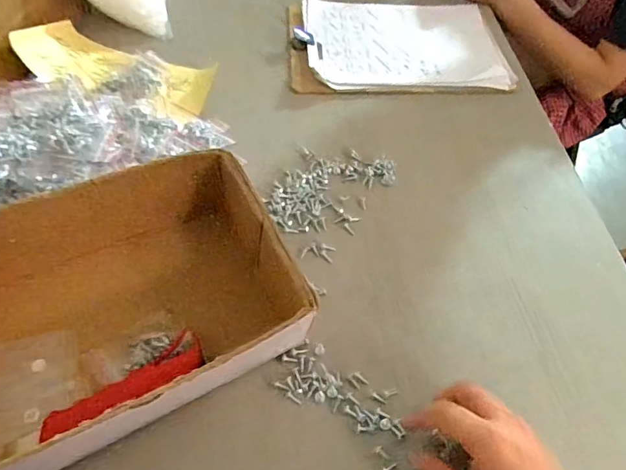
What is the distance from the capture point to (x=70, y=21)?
2.246 ft

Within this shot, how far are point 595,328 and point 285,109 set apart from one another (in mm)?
435

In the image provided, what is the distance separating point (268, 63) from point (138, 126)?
0.23m

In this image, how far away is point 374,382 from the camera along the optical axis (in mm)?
399

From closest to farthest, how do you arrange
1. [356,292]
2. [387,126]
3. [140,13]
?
[356,292] < [387,126] < [140,13]

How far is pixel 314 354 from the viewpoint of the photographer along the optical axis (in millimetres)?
413

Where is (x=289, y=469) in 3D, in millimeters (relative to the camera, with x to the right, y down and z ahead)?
(-16, 181, 371)

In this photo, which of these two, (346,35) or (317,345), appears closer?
(317,345)

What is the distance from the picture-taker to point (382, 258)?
47.2 cm

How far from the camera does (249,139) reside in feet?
1.91

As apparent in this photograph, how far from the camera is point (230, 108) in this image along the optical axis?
61.4cm

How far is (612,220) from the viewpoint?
1881 millimetres

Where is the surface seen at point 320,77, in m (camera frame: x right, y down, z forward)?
(0.012, -0.212, 0.634)

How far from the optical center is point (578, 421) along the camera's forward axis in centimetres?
38.1

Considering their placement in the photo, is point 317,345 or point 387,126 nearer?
point 317,345

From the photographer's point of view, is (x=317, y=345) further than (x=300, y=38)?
No

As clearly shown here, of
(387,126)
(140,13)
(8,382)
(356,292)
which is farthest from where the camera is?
(140,13)

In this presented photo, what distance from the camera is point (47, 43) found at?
64.2 cm

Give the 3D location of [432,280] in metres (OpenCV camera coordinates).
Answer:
(0.119, 0.045, 0.452)

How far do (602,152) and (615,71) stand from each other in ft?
3.61

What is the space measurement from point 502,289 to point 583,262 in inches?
4.11

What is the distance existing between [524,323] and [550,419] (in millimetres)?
85

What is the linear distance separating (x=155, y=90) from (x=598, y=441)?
61.6 cm
